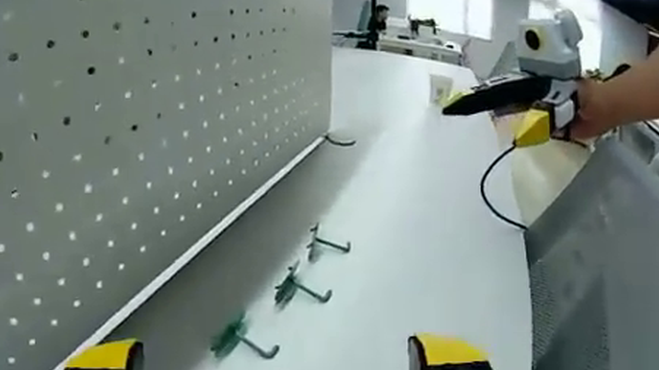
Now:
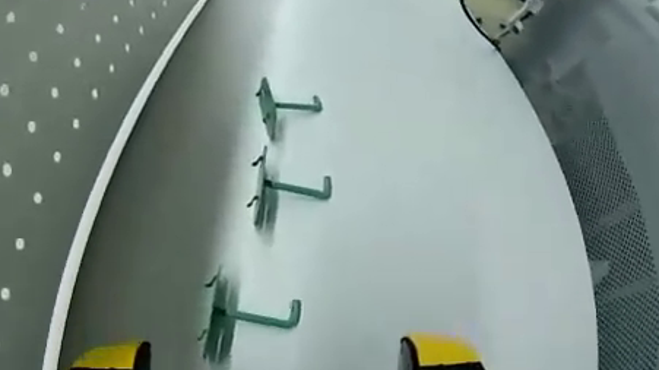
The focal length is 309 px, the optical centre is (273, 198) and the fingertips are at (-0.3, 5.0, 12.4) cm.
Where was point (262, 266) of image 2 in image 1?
[268, 323]
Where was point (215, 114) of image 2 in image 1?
[275, 235]
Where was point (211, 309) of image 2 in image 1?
[228, 326]
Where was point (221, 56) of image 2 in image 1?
[301, 198]
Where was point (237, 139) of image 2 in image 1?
[284, 251]
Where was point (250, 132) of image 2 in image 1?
[295, 250]
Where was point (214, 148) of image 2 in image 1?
[266, 252]
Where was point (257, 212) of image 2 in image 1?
[278, 294]
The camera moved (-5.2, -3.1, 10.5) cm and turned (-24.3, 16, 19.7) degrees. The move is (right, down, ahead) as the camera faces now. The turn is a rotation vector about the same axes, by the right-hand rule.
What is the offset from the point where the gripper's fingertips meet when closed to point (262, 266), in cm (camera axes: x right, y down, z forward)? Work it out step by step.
Match in image 1: (268, 323)
Lens distortion: too large to triangulate
Depth by eye ≈ 15.6 cm
Right of the camera = (x − centre x) × depth ÷ focal length = (262 − 273) × 15.6 ÷ 309 = -0.6 cm
Down from the camera = (y − centre y) × depth ÷ focal length = (266 − 198) × 15.6 ÷ 309 = 3.4 cm
From the fingertips = (right, down, depth) − fingertips = (-0.6, 3.4, 15.6) − (-0.3, 5.0, 12.4) = (-0.3, -1.6, 3.2) cm
Between the fingers? no
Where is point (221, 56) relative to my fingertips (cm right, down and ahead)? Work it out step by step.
Match in image 1: (301, 198)
Lens distortion: too large to triangulate
Depth by eye ≈ 25.1 cm
Right of the camera ≈ -4.6 cm
Down from the camera ≈ -12.6 cm
From the fingertips = (right, down, depth) − fingertips = (-4.6, -12.6, 25.1) − (-0.3, 5.0, 12.4) = (-4.3, -17.6, 12.7) cm
Between the fingers? no
